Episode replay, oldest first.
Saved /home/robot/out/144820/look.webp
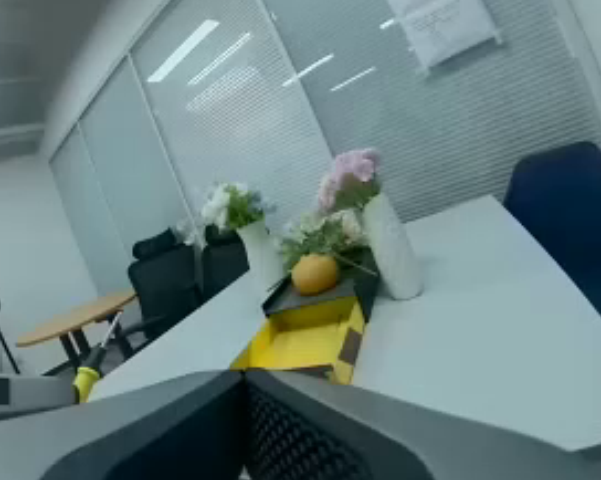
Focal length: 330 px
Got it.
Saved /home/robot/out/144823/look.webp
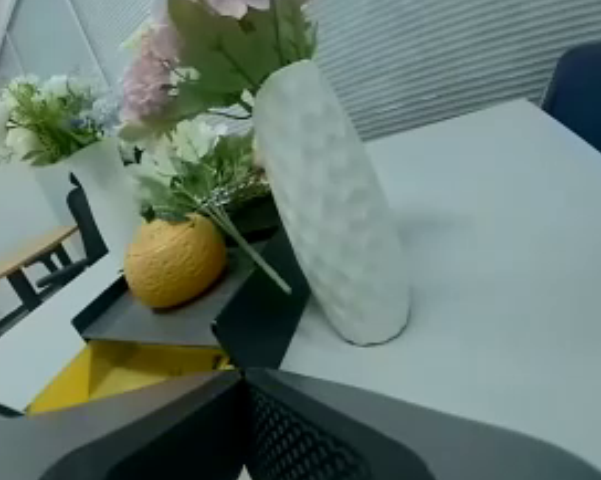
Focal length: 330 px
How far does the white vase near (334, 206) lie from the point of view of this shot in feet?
0.7

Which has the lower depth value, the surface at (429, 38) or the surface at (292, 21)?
surface at (292, 21)

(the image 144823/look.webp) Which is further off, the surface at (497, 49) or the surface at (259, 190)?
surface at (497, 49)

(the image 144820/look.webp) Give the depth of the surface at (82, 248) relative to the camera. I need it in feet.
11.3

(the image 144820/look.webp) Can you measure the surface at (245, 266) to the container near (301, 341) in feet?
3.5

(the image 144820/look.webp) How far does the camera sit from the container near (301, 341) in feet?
2.1

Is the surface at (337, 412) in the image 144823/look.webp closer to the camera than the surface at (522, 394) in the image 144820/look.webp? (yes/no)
Yes.

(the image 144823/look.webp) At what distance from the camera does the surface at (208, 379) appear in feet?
0.3

